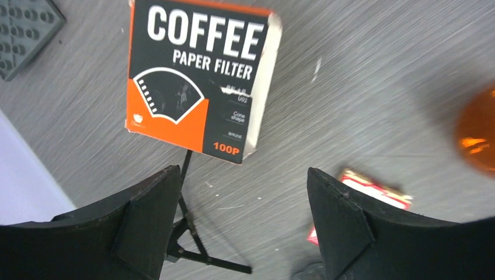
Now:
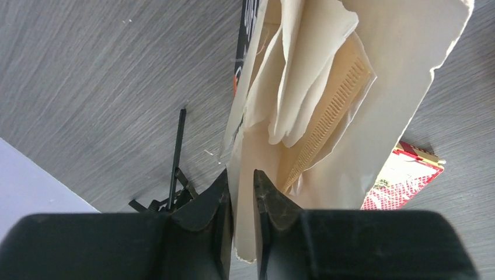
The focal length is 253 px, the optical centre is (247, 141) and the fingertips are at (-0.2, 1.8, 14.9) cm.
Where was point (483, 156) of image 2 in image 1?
[447, 196]
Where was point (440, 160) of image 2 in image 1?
[406, 195]
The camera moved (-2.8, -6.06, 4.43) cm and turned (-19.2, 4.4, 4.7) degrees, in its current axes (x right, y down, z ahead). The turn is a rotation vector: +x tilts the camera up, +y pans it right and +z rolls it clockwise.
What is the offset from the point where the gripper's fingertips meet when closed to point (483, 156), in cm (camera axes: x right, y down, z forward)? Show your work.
In image 1: (447, 196)
Lens distortion: small
Without the rotation = (447, 196) rotated by (19.2, -4.4, -4.7) degrees = (416, 95)
Disparity in x = 416 - 483 = -67 px
Pixels from centre = 416 - 247 = 169 px
Depth = (focal length * move right - pixels from centre * move ahead) / disparity = (253 * (-2.8) - 169 * 4.43) / (-67) = (-708.4 - 748.67) / (-67) = -1457.07 / (-67) = 21.7 cm
Right of the camera ~ 20.5 cm
Down from the camera ~ 1.3 cm
From the fingertips = (right, down, depth) - fingertips = (20.5, 1.3, 21.7) - (-0.2, 1.8, 14.9) = (20.7, -0.5, 6.8) cm
Between the fingers? no
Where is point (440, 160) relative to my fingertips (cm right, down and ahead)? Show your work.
In image 1: (406, 195)
Lens distortion: small
Without the rotation = (406, 195) rotated by (19.2, -4.4, -4.7) degrees = (379, 97)
Disparity in y = 97 - 160 = -63 px
Pixels from centre = 97 - 141 = -44 px
Depth = (focal length * move down - pixels from centre * move ahead) / disparity = (253 * (-6.06) - (-44) * 4.43) / (-63) = (-1533.18 - (-194.92)) / (-63) = -1338.26 / (-63) = 21.2 cm
Right of the camera ~ 16.4 cm
Down from the camera ~ 1.6 cm
From the fingertips = (right, down, depth) - fingertips = (16.4, 1.6, 21.2) - (-0.2, 1.8, 14.9) = (16.6, -0.2, 6.3) cm
Between the fingers? no
